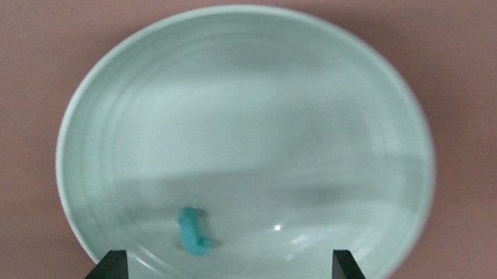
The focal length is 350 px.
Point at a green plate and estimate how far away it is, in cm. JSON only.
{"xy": [231, 86], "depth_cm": 18.5}
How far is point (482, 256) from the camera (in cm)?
23.3
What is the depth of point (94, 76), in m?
0.163
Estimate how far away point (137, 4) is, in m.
0.174
